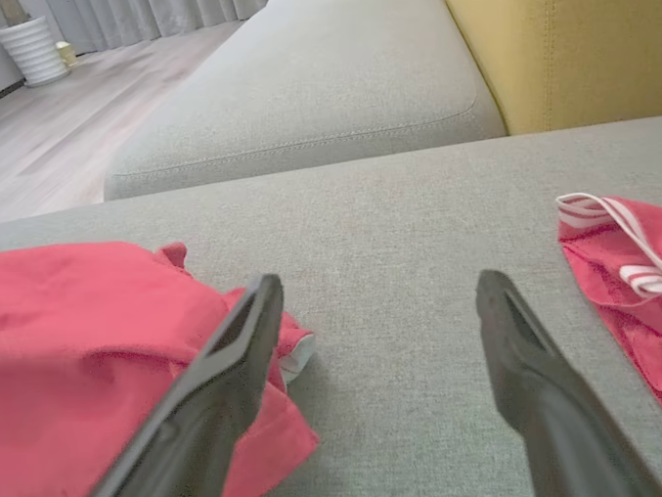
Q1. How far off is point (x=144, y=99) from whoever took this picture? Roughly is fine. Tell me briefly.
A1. Around 234 cm.

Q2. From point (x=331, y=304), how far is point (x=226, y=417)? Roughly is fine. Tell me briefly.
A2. ~19 cm

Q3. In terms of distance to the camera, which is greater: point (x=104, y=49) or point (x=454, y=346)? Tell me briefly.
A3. Point (x=104, y=49) lies farther out.

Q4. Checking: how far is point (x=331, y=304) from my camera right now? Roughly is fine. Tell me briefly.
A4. Its depth is about 27 cm.

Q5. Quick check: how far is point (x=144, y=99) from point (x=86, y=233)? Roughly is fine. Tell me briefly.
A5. They're about 212 cm apart.

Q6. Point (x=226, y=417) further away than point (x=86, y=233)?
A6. No

